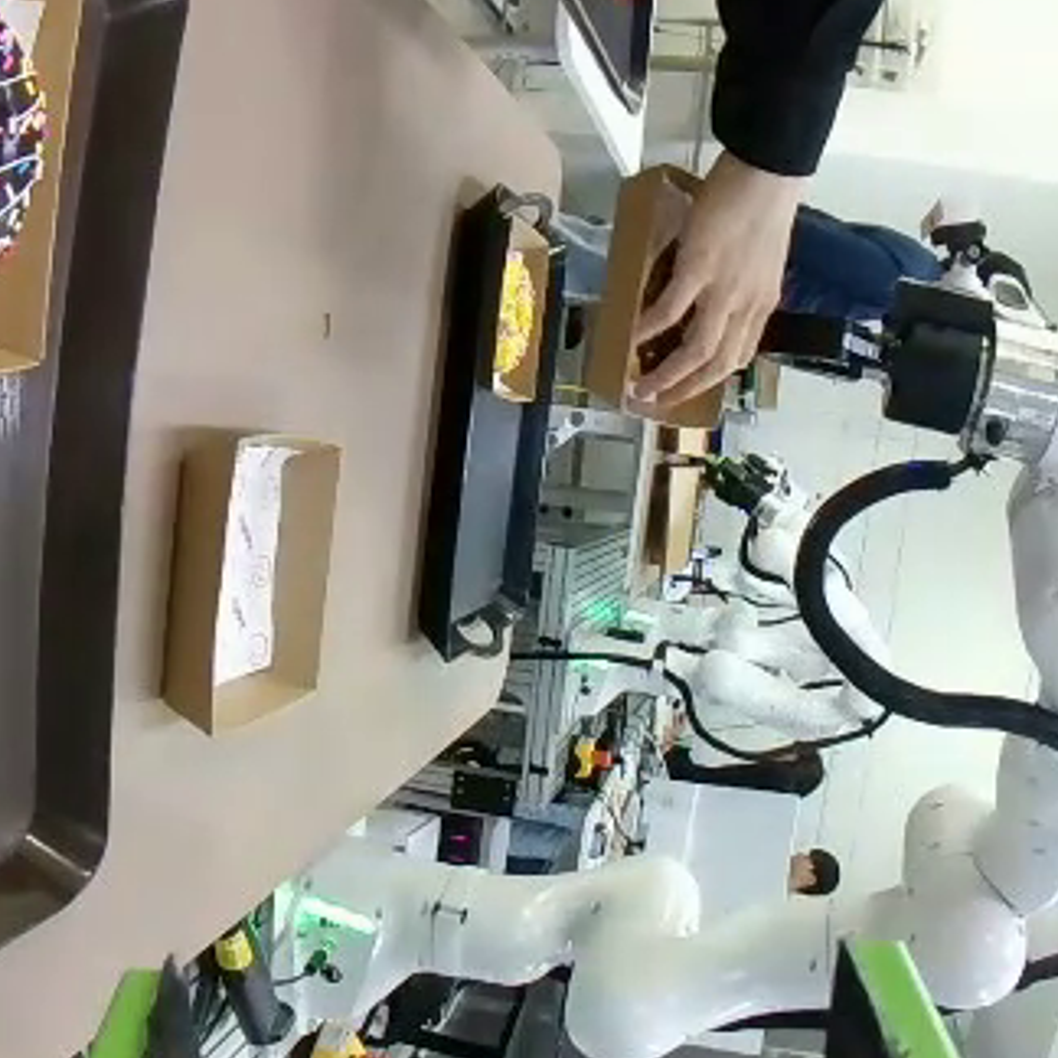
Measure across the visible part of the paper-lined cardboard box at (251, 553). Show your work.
Real size ≈ 15.4 cm
Edge pixels: (236, 725), (262, 436)
Apparent size = √((262 - 236)² + (725 - 436)²) = 290 px
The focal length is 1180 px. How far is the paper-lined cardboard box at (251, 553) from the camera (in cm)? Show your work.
Depth = focal length × real size / apparent size = 1180 × 15.4 / 290 = 62.7 cm
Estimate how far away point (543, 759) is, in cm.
280.8
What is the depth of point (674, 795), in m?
3.40
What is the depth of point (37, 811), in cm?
45.4
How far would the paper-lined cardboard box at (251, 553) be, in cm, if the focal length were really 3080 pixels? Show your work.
Depth = focal length × real size / apparent size = 3080 × 15.4 / 290 = 163.6 cm
